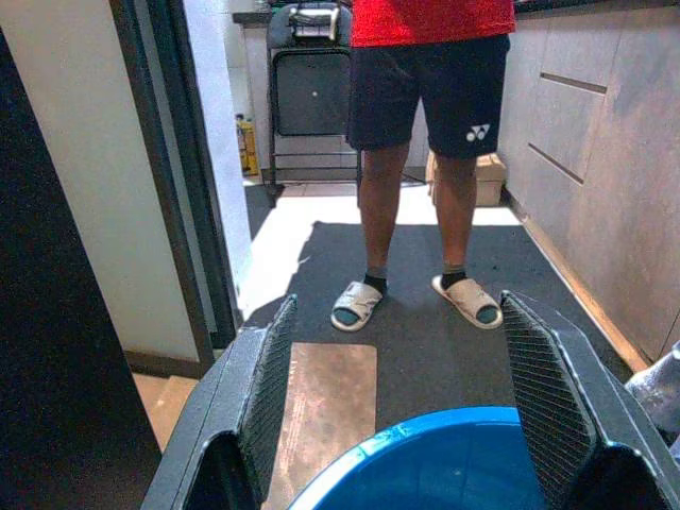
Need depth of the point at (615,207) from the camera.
1105 mm.

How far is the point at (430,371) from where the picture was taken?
1027 mm.

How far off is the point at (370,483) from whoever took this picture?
256 mm.

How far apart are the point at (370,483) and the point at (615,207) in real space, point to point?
1119 mm.

